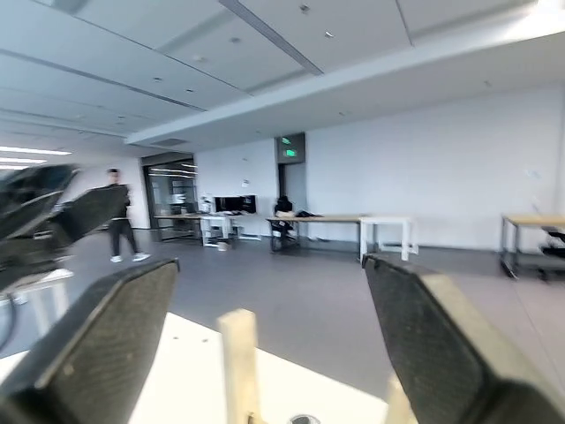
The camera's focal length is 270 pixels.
point column 376, row 295 distance to camera (cm): 8.9
point column 117, row 343 distance to camera (cm): 6.4
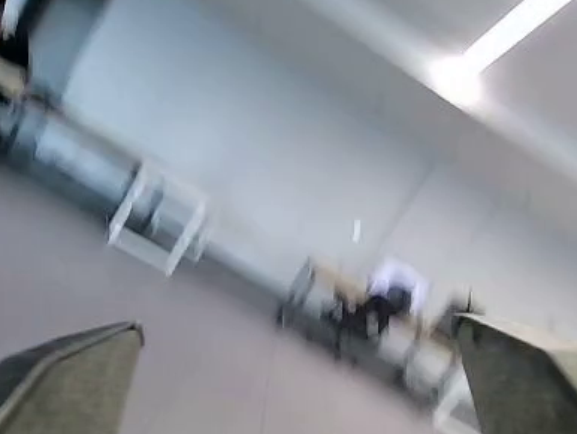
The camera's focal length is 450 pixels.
point column 562, row 422 distance to camera (cm): 6.0
point column 68, row 421 distance to camera (cm): 7.1
